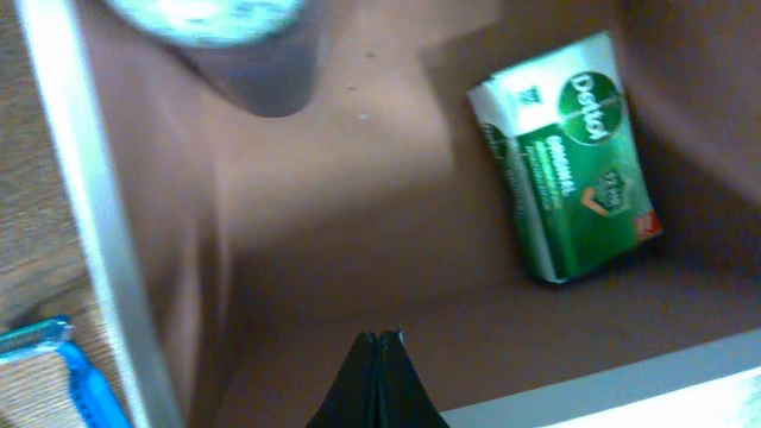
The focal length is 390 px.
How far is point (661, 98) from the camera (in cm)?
16.9
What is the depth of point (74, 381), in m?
0.158
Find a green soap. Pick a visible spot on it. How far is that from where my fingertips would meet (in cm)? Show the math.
Where the fingertips would meet: pixel (377, 351), depth ≈ 9.5 cm
Green soap: pixel (551, 102), depth ≈ 15.2 cm
Forward = object depth − fingertip depth = 15.2 − 9.5 = 5.7 cm
Right of the fingertips ≈ 6.8 cm
Down from the fingertips ≈ -7.8 cm
Total distance = √(forward² + right² + down²) = √(5.7² + 6.8² + (-7.8)²) = 11.8 cm
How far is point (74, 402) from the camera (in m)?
0.157
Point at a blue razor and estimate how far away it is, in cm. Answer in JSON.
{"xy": [38, 339], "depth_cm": 13.8}
